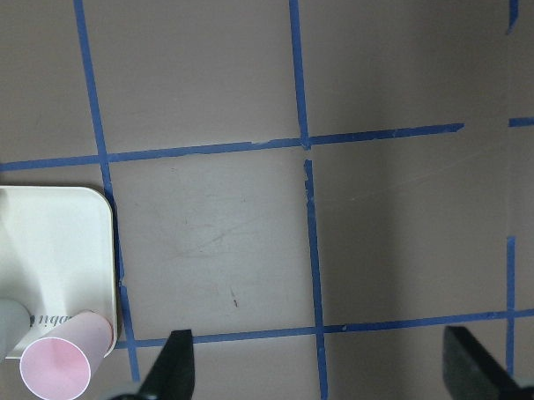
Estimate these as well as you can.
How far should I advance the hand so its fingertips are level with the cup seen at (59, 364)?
27.4 cm ahead.
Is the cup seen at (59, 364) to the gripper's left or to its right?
Hmm, left.
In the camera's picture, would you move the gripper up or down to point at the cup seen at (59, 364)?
Nudge it down.
